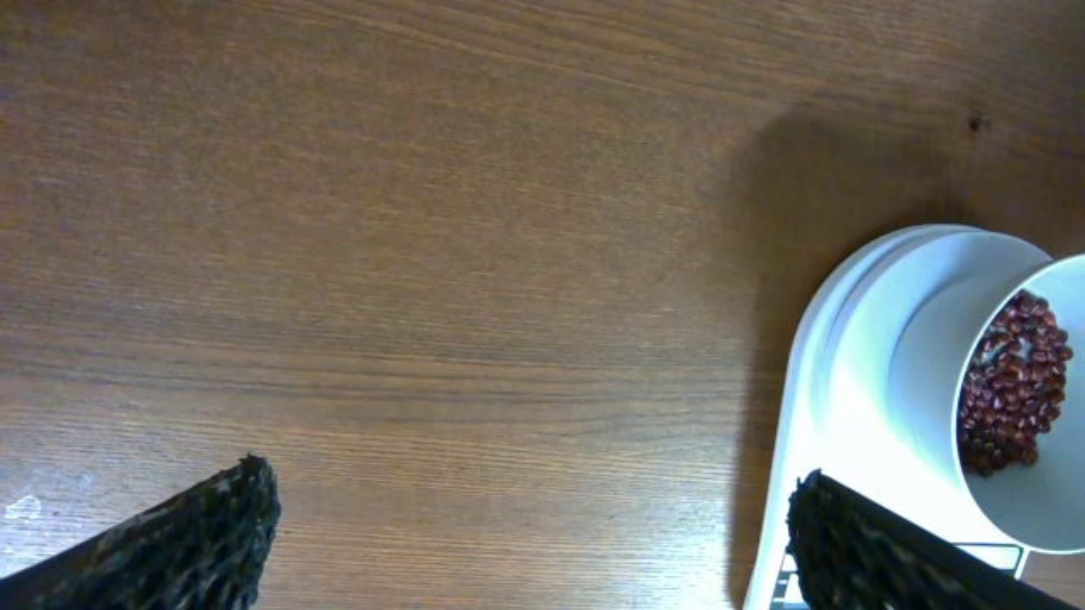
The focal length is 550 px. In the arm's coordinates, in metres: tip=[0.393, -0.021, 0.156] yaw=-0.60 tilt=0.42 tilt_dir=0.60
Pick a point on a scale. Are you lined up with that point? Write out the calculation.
Scale: at (838, 438)
Spot straight below the gripper: (486, 354)
Error right in the image ≈ 0.163 m
Error up in the image ≈ -0.039 m
Image right, in the arm's axes = (cos(yaw), sin(yaw)) = (cos(-0.60), sin(-0.60)) = (0.825, -0.565)
Image up, in the arm's axes = (-sin(yaw), cos(yaw)) = (0.565, 0.825)
Move = error right · image right + error up · image up = 0.163 · (0.825, -0.565) + (-0.039) · (0.565, 0.825) = (0.112, -0.124) m
Goal = tip + move = (0.393, -0.021) + (0.112, -0.124) = (0.505, -0.145) m
Length of the move = √(0.112² + (-0.124)²) = 0.167 m
Lined up (within 0.02 m)? 0.167 ≥ 0.02, so no
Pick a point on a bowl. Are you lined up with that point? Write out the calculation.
Bowl: at (1029, 497)
Spot straight below the gripper: (486, 354)
Error right in the image ≈ 0.241 m
Error up in the image ≈ -0.062 m
Image right, in the arm's axes = (cos(yaw), sin(yaw)) = (cos(-0.60), sin(-0.60)) = (0.825, -0.565)
Image up, in the arm's axes = (-sin(yaw), cos(yaw)) = (0.565, 0.825)
Move = error right · image right + error up · image up = 0.241 · (0.825, -0.565) + (-0.062) · (0.565, 0.825) = (0.164, -0.187) m
Goal = tip + move = (0.393, -0.021) + (0.164, -0.187) = (0.557, -0.208) m
Length of the move = √(0.164² + (-0.187)²) = 0.249 m
Lined up (within 0.02 m)? 0.249 ≥ 0.02, so no
